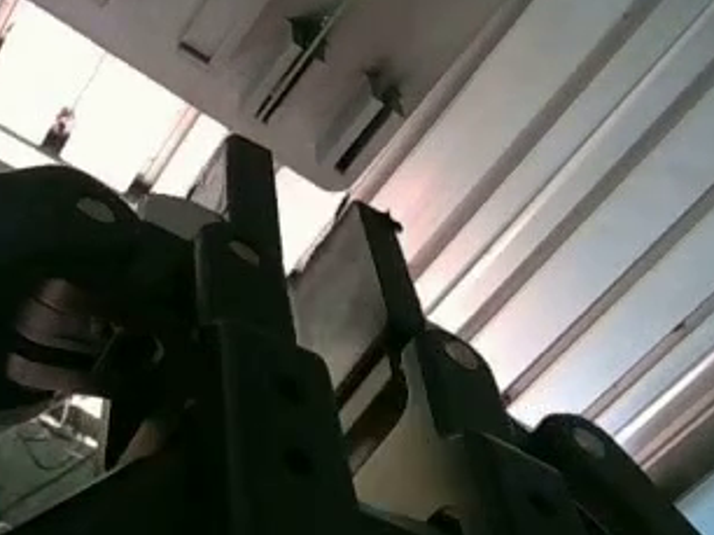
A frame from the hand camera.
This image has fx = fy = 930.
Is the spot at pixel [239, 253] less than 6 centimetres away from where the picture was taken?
no
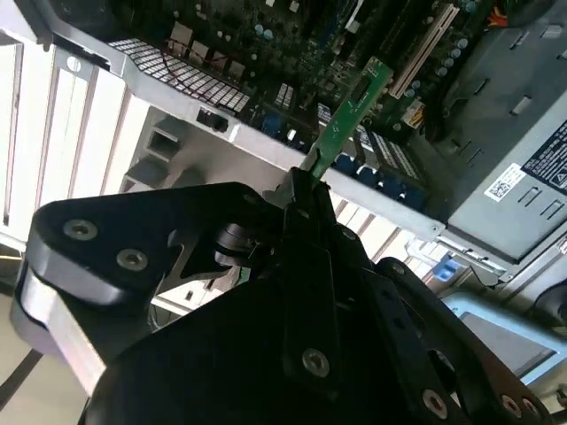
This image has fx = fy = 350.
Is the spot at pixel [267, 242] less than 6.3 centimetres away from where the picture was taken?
no
